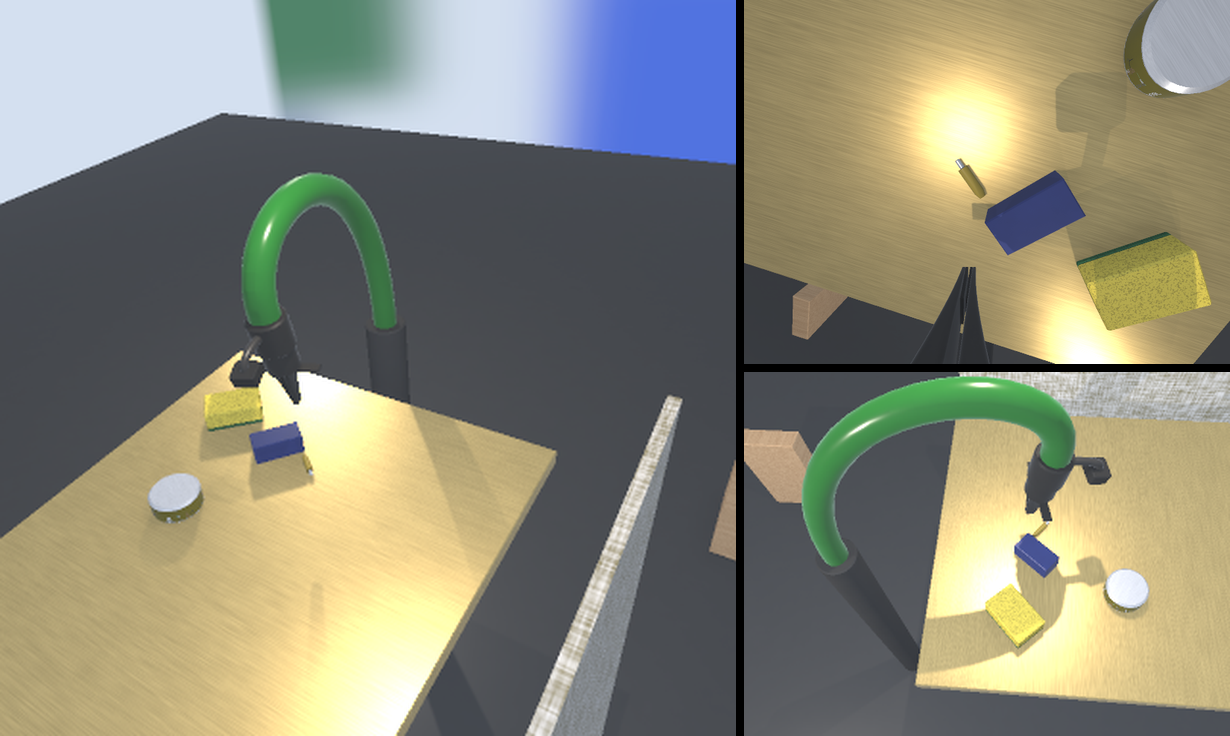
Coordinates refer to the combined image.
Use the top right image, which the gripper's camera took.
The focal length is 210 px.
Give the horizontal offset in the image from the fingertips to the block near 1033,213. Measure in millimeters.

Looks like 57 millimeters right.

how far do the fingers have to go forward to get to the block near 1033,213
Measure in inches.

Roughly 2.6 inches.

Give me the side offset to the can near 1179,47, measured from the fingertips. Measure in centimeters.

It comes to 15.8 centimeters right.

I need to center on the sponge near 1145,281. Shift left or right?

Hmm, right.

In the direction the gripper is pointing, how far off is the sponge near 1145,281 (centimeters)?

6.3 centimeters ahead.

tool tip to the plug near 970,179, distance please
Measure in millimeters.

I'd put it at 109 millimeters.

